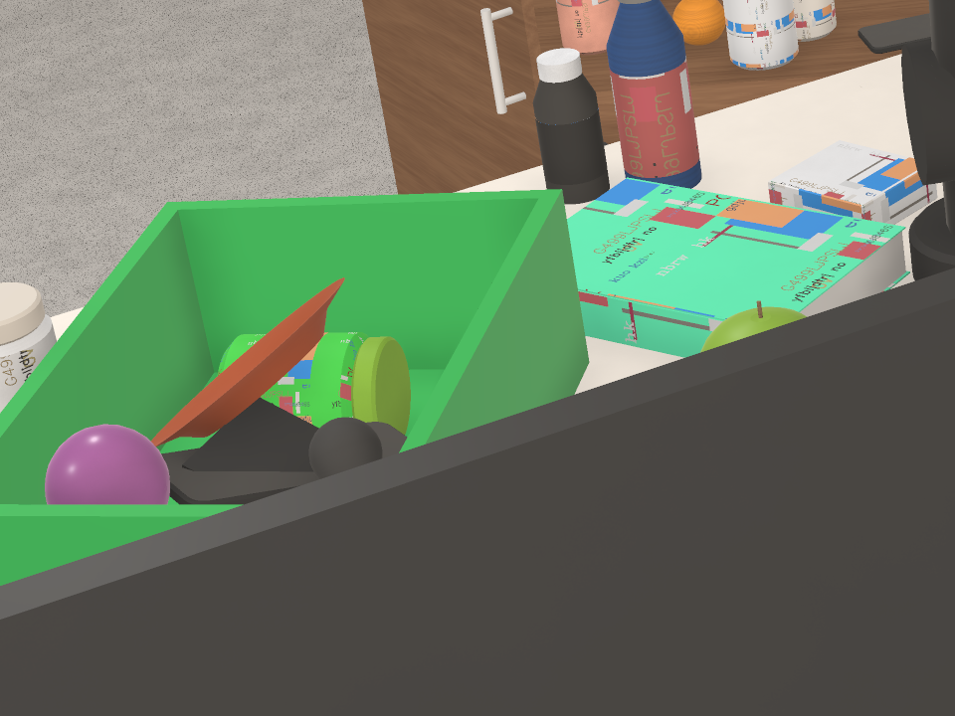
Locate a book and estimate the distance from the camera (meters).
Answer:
[716,263], 1.872 meters

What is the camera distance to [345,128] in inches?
165.00

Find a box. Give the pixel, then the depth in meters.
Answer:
(854, 184), 1.958 meters

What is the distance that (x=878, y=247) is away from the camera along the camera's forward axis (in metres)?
1.856

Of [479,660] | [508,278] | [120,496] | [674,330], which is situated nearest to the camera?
[479,660]

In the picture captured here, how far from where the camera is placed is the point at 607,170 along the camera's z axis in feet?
6.806

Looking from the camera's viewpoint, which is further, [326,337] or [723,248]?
[723,248]

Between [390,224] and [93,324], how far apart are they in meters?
0.204

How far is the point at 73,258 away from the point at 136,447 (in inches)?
94.77

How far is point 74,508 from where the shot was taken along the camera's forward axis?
1.536 metres

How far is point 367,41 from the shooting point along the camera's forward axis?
176.59 inches

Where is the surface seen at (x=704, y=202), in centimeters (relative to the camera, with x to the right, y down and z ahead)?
(15.0, -10.3, 195.5)

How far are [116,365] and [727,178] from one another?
19.90 inches

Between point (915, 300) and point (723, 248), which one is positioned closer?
point (915, 300)

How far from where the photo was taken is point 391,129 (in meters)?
3.650

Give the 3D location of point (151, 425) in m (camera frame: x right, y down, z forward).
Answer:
(-0.200, 0.041, 1.817)

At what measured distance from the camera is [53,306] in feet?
12.509

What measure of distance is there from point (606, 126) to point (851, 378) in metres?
2.972

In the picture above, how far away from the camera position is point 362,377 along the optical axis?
1.737 metres
